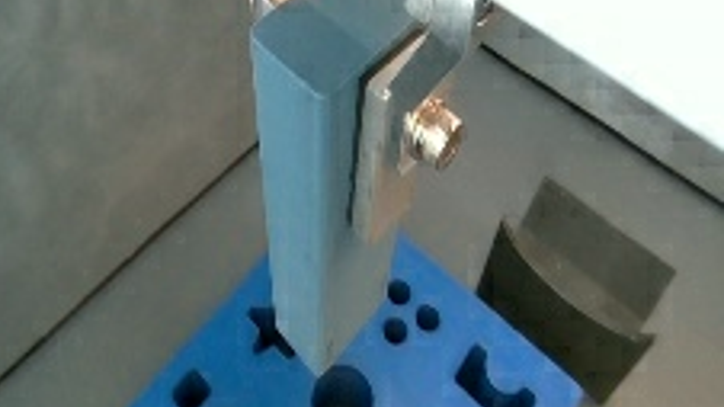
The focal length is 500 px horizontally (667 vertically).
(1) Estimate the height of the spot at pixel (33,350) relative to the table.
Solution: Around 0.0 cm
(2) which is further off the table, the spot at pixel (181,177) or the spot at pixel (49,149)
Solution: The spot at pixel (49,149)
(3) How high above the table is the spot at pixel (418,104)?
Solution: Around 28.9 cm
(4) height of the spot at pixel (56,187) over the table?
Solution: Around 5.9 cm
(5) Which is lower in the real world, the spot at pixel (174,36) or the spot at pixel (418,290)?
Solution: The spot at pixel (418,290)
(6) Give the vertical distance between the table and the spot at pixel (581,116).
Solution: Around 0.0 cm
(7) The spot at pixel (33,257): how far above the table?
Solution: Around 3.8 cm
